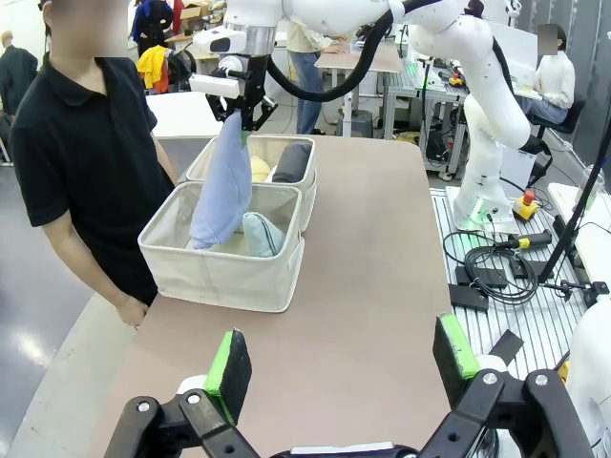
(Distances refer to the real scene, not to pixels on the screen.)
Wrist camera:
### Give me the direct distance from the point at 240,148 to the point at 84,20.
15.6 in

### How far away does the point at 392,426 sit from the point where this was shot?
18.3 in

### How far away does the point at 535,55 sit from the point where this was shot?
69.8 in

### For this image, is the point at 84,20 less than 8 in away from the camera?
no

